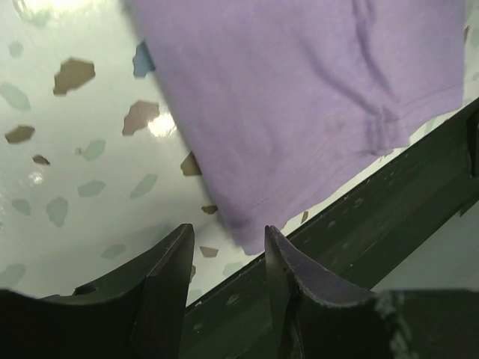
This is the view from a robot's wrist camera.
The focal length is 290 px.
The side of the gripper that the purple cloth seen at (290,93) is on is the right.
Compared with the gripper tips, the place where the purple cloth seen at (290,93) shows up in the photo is higher.
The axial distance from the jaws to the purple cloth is 7.3 cm.
